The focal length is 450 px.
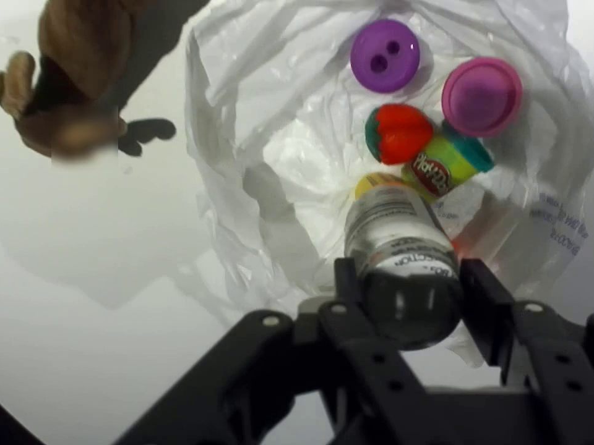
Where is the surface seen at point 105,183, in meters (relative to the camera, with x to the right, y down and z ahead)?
(-0.177, -0.037, 0.436)

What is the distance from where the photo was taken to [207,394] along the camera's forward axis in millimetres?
93

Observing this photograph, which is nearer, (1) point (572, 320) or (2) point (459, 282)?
(2) point (459, 282)

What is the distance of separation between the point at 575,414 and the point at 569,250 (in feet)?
0.836

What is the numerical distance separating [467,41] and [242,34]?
157mm

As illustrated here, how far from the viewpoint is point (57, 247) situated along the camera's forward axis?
47.8cm

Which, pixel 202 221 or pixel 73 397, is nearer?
pixel 202 221

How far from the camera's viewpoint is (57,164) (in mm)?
437

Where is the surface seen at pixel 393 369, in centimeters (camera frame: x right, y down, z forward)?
(2.0, 3.0, 9.2)

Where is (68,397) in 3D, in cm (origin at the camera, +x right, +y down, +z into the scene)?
(-27.6, 21.2, 57.0)

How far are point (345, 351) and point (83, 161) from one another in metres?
0.398

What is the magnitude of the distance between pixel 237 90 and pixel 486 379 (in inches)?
14.44

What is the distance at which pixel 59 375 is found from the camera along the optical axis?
556 mm

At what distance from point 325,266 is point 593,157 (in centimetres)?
22.9

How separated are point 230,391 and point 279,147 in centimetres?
30.9

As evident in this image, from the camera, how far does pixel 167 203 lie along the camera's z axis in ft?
1.419

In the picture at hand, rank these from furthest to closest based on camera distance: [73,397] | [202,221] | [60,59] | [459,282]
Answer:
[73,397]
[202,221]
[60,59]
[459,282]

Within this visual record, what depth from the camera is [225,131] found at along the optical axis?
0.349 metres

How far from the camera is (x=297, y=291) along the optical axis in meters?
0.347

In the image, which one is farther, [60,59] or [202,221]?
[202,221]

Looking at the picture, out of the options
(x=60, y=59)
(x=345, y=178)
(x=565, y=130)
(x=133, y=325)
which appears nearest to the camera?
(x=565, y=130)

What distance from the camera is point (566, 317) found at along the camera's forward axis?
40.6 cm

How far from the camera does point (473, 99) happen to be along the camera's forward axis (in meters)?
0.298
